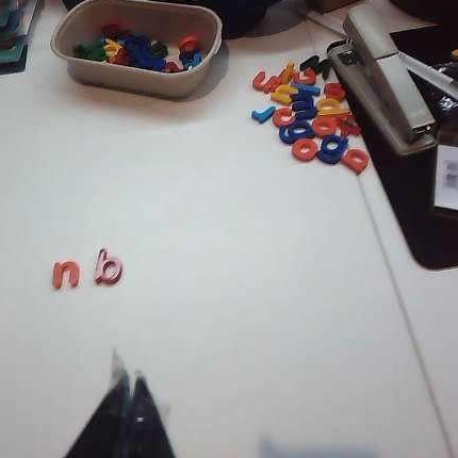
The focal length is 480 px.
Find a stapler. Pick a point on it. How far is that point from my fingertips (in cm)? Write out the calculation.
Where the fingertips would meet: at (130, 389), depth ≈ 9.6 cm
Stapler: at (366, 61), depth ≈ 47.5 cm
Forward = object depth - fingertip depth = 47.5 - 9.6 = 37.9 cm
Right of the fingertips ≈ 19.6 cm
Down from the fingertips ≈ -17.3 cm
Distance = sqrt(forward^2 + right^2 + down^2) = sqrt(37.9^2 + 19.6^2 + (-17.3)^2) = 46.0 cm
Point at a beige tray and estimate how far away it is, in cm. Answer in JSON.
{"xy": [163, 21], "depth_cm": 56.9}
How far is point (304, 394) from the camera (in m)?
0.35
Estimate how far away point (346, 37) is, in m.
0.55
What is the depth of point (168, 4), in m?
0.55
